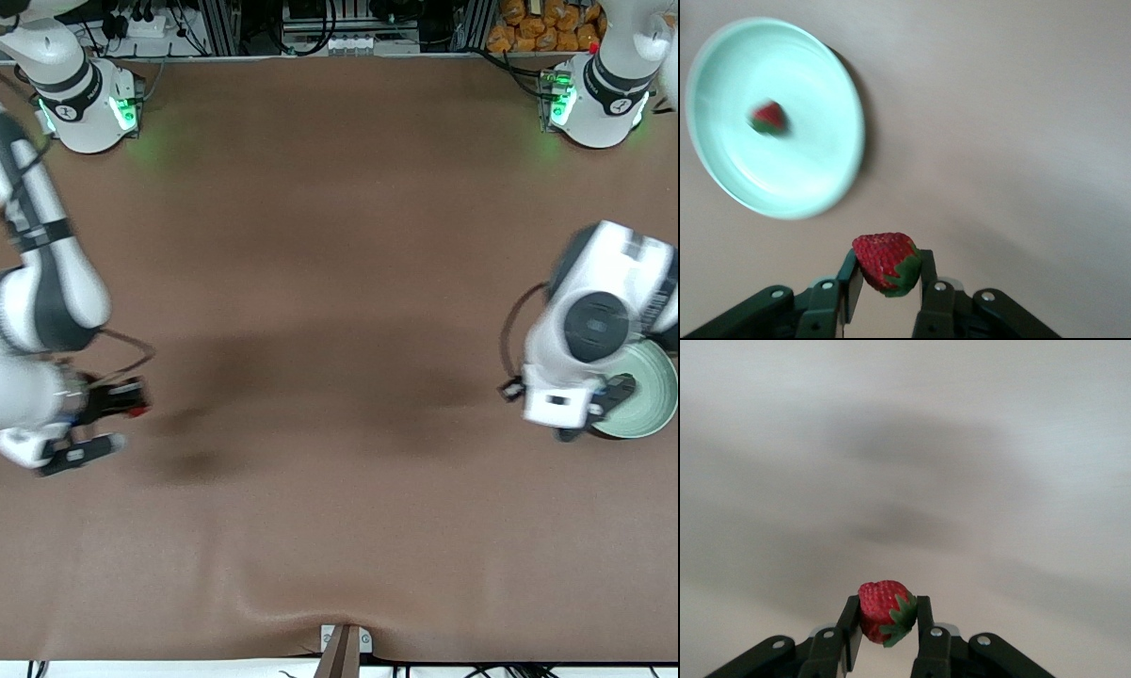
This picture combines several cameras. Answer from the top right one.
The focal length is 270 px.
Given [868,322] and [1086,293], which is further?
[868,322]

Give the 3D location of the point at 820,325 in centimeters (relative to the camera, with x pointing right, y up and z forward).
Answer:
(-2.8, -4.8, 8.6)

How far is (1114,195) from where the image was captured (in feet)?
0.833

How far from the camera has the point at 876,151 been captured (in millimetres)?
290

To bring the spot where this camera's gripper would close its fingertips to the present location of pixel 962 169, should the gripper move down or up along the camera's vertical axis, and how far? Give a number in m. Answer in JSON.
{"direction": "up", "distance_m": 0.065}

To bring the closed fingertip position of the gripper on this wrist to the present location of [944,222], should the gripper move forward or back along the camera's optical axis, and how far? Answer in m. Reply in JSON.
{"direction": "forward", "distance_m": 0.128}

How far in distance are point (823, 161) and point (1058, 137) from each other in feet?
0.773

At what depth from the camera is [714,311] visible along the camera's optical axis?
0.388 meters

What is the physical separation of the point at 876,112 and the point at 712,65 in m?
0.183

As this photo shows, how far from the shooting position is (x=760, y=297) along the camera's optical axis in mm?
106

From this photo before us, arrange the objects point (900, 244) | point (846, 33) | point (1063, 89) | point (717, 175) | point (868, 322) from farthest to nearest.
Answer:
point (868, 322) > point (717, 175) > point (846, 33) > point (1063, 89) > point (900, 244)

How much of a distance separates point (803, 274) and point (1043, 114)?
1.078 ft

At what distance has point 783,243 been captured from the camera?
339mm

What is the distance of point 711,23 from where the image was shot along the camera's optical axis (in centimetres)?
29.7

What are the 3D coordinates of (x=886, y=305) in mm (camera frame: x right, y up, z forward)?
(-26, -161, 328)

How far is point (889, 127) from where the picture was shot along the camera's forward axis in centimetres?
28.2

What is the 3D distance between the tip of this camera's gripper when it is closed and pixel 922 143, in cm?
14.9

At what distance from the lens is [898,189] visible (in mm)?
294

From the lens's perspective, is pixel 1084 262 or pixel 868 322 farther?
pixel 868 322

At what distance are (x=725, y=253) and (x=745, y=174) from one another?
0.127 meters

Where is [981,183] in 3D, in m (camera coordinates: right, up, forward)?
(0.074, -0.012, 0.276)

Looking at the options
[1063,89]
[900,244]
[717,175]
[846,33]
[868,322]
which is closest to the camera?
[900,244]

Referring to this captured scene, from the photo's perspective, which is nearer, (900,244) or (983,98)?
(900,244)

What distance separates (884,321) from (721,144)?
286 mm

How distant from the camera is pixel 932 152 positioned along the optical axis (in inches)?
10.99

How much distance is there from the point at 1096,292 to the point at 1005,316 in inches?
9.85

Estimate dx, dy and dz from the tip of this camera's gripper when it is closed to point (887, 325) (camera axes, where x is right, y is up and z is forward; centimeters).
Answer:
(-1.4, -12.8, 16.9)
